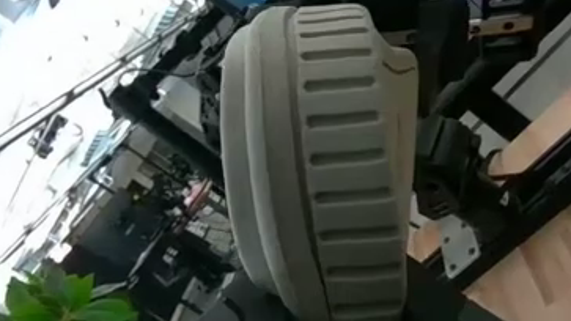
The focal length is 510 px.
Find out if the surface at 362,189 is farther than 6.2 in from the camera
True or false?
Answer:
False.
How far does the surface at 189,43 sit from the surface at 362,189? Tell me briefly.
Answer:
Around 39.9 in, point to point.
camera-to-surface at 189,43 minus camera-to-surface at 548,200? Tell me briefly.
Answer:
Roughly 20.5 in farther from the camera.
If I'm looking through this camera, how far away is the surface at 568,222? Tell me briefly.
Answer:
I'd say 19.7 in.
